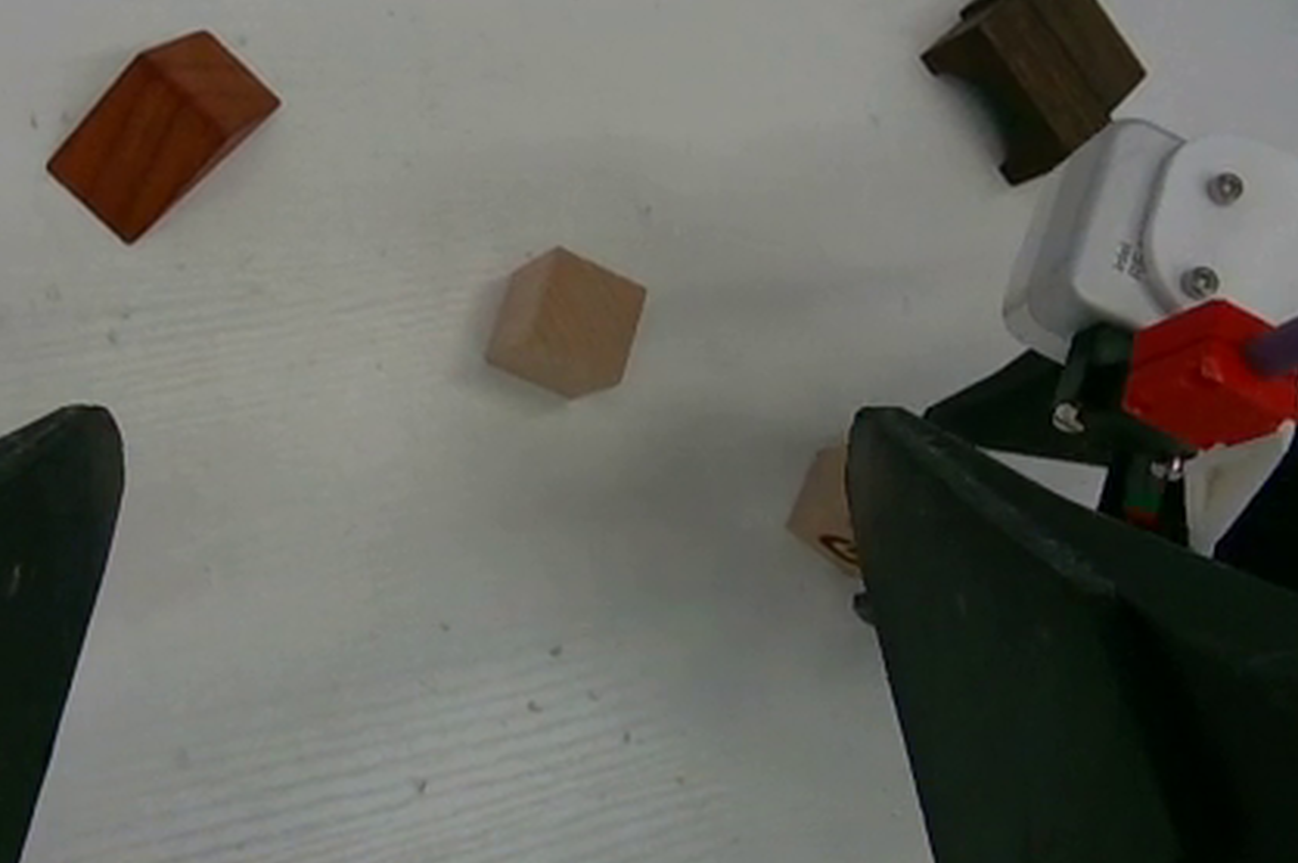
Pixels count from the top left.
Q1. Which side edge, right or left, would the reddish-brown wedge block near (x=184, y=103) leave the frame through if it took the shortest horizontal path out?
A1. left

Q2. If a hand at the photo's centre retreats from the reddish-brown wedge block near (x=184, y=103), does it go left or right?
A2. right

